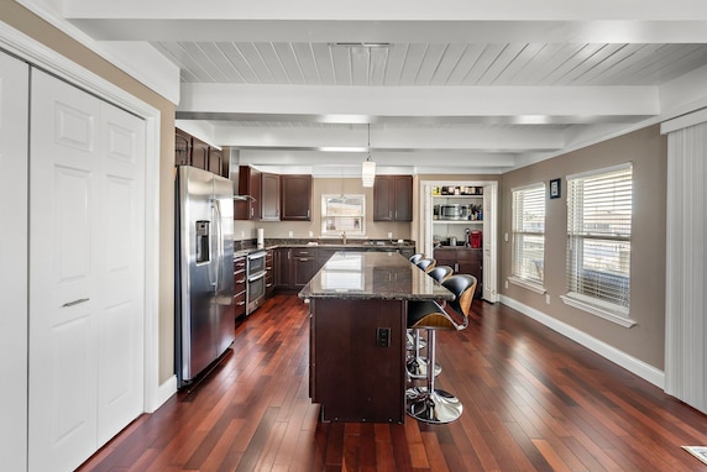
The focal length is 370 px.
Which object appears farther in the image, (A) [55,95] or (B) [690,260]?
(B) [690,260]

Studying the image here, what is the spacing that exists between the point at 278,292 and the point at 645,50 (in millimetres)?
6083

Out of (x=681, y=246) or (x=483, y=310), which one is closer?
(x=681, y=246)

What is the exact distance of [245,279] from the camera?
5108mm

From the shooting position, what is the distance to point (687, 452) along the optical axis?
2.21 m

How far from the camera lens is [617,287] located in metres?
3.76

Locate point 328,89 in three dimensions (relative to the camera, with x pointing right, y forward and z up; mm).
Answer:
(-224, 3210, 1292)

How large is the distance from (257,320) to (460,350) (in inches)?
107

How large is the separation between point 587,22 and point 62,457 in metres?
3.44

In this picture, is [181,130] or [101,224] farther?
[181,130]

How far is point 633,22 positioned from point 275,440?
3001 millimetres

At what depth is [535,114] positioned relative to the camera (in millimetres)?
3210

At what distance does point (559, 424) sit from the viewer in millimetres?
2488

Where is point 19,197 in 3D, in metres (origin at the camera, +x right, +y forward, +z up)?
(-1.48, 1.62, 0.17)

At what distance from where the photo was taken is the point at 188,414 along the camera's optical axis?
2605 millimetres

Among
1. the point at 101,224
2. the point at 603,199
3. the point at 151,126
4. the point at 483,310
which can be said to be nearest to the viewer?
the point at 101,224

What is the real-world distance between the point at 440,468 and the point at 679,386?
2.27m

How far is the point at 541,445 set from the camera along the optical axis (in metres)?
2.25

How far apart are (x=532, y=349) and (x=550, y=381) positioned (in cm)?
87

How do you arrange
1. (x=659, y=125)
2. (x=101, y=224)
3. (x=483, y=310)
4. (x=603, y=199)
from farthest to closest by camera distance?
1. (x=483, y=310)
2. (x=603, y=199)
3. (x=659, y=125)
4. (x=101, y=224)

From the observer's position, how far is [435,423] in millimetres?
2500

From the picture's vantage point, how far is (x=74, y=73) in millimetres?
1886

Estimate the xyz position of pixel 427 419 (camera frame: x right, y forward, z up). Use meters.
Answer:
(0.50, 2.53, -1.24)
